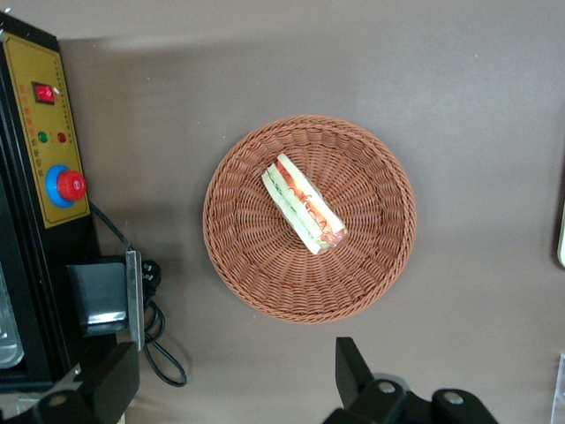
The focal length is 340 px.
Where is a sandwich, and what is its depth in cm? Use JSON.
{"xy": [304, 203], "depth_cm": 43.9}
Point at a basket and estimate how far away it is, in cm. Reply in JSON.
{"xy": [231, 256], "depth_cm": 49.9}
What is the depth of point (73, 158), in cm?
48.3
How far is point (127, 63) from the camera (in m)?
0.490
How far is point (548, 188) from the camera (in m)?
0.494
